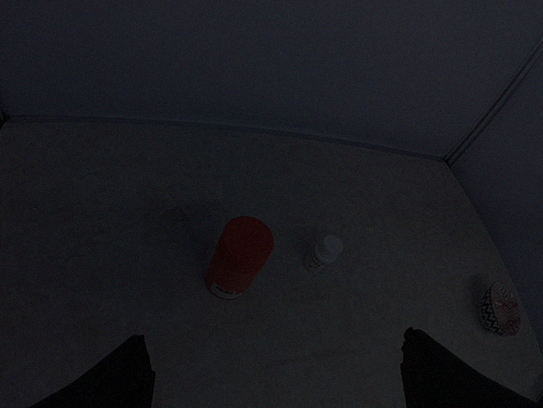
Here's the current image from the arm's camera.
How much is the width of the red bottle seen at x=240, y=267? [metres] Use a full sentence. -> The estimated width of the red bottle seen at x=240, y=267 is 0.051 metres.
